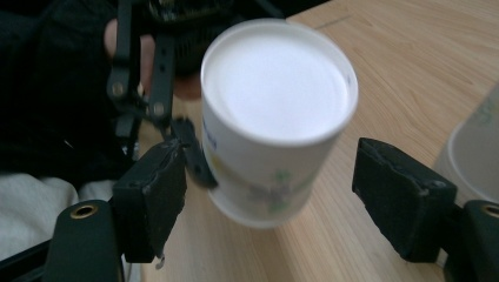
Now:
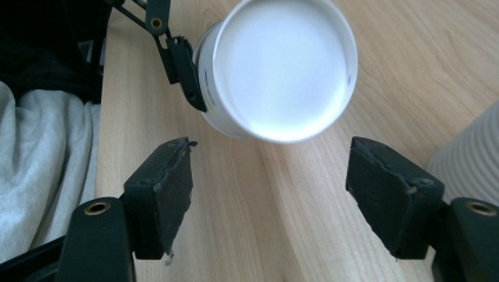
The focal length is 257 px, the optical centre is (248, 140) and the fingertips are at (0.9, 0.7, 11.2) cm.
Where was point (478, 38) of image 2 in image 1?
[437, 93]
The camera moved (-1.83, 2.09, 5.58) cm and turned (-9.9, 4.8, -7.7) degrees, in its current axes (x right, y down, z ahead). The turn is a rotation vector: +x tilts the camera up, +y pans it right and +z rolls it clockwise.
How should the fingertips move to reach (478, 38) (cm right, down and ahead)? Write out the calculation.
Same point in image 1: (437, 93)
Lens distortion: small
With the camera's turn undone = (437, 93) rotated by (9.9, -4.8, 7.7) degrees = (419, 74)
Parallax in x = 419 - 478 = -59 px
Pixels from centre = 419 - 248 = 171 px
Depth = (focal length · move right - pixels from centre · move ahead) / parallax = (257 · (-1.83) - 171 · 5.58) / (-59) = (-470.31 - 954.18) / (-59) = -1424.49 / (-59) = 24.1 cm
Right of the camera ≈ 21.7 cm
Down from the camera ≈ -9.7 cm
Offset = (right, down, depth) - fingertips = (21.7, -9.7, 24.1) - (0.9, 0.7, 11.2) = (20.8, -10.4, 12.9) cm
Between the fingers? no
